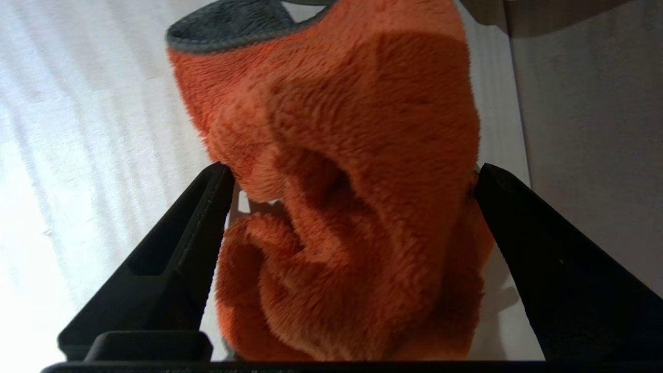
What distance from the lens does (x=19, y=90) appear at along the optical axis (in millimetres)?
124

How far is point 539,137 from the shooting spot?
160 millimetres

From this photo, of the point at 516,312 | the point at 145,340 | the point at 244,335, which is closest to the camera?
the point at 145,340

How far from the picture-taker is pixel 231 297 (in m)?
0.116

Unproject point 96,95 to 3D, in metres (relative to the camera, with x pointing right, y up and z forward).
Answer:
(-0.092, 0.036, 0.129)

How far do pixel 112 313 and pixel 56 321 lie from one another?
0.100 metres

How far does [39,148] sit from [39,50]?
36 mm

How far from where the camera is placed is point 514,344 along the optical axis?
0.182 metres

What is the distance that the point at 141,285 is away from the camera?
0.241 ft

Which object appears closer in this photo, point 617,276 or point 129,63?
point 617,276

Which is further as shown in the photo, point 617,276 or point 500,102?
point 500,102

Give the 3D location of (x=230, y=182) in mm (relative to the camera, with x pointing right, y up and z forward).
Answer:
(-36, 2, 118)

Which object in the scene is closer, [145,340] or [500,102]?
[145,340]

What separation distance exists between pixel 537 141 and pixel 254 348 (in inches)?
6.14

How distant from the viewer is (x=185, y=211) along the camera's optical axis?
0.094 meters

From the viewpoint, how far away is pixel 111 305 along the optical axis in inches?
2.72

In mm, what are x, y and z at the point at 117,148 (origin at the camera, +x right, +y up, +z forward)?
(-86, 15, 133)

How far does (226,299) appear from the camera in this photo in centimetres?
11.6

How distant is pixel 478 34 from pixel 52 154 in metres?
0.187

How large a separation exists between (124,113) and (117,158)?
0.018 m

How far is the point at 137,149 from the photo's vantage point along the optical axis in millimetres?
134

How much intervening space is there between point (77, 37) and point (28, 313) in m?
0.110

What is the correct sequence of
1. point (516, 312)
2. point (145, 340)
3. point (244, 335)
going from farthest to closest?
1. point (516, 312)
2. point (244, 335)
3. point (145, 340)
